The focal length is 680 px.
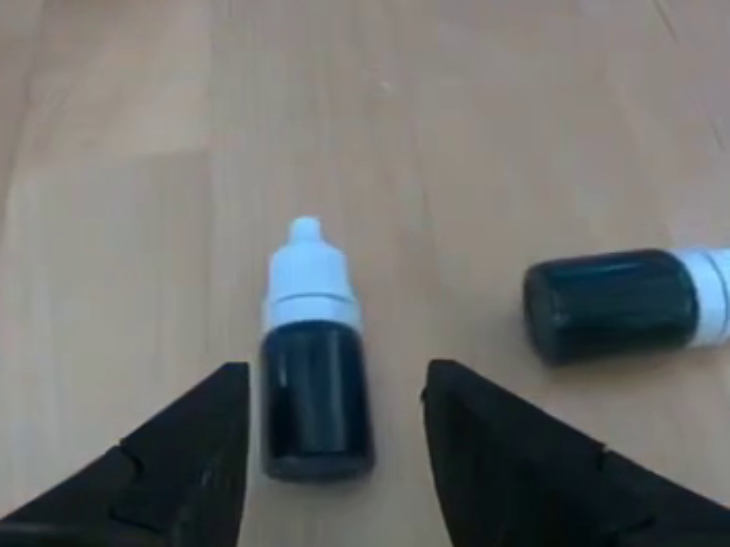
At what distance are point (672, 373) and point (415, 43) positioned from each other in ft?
0.312

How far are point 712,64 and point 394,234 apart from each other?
0.088 m

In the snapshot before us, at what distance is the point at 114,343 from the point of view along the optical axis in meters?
0.129

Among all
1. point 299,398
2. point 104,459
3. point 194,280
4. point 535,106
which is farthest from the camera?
point 535,106

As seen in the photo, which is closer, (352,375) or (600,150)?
(352,375)

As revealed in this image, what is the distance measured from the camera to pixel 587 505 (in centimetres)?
6.4

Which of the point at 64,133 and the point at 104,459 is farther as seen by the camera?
the point at 64,133

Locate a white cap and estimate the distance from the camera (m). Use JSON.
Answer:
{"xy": [310, 278], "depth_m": 0.119}

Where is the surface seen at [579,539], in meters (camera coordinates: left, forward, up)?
(-0.019, 0.064, -0.024)

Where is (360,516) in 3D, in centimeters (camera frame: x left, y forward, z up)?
(0.1, 11.6, -4.1)

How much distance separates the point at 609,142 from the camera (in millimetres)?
156

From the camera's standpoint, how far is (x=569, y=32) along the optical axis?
172mm

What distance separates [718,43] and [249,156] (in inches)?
4.49

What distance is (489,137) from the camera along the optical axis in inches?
6.13

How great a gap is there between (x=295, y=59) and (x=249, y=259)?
58 millimetres

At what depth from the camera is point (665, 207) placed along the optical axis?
14.7 centimetres

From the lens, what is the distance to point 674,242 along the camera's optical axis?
0.143 meters

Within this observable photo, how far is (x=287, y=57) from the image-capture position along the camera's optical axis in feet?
0.549
